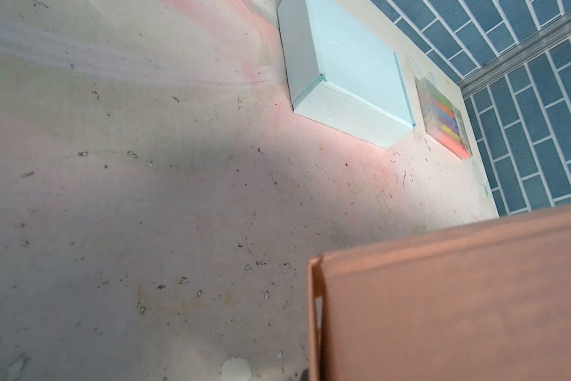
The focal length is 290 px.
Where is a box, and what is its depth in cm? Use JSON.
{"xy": [346, 83], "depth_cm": 25.6}
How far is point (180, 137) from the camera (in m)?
0.181
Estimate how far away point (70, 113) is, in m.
0.145
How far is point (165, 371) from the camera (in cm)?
14.1
